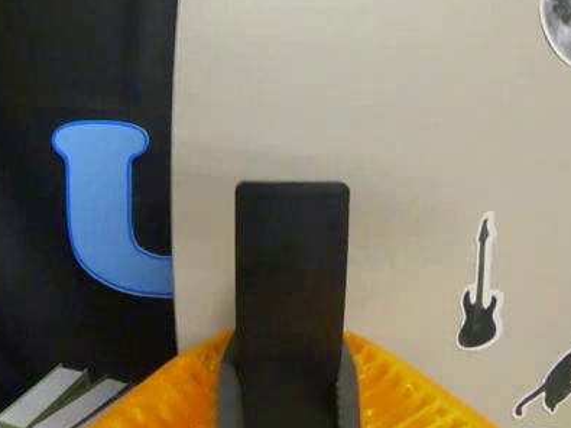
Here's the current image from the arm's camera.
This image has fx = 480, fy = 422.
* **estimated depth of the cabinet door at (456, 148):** 154 mm
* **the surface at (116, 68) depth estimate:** 630 mm
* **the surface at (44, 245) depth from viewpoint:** 656 mm
